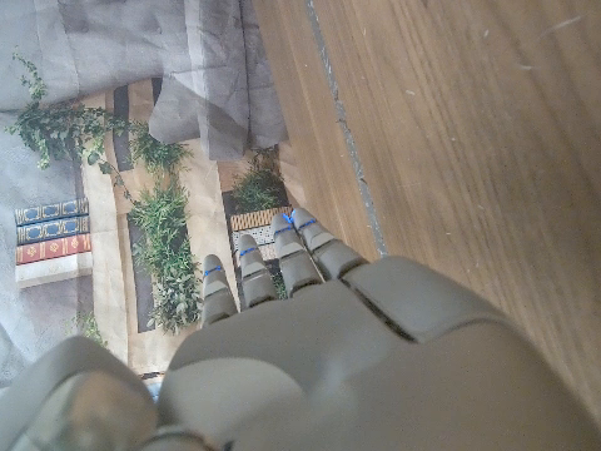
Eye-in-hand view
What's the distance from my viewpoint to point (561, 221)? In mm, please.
approx. 145mm
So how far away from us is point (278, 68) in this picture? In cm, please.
approx. 55.8cm
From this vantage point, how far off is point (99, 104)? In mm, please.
approx. 514mm
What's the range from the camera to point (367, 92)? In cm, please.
approx. 29.2cm
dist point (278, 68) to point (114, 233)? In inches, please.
approx. 17.2in
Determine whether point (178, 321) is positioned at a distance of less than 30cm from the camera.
no
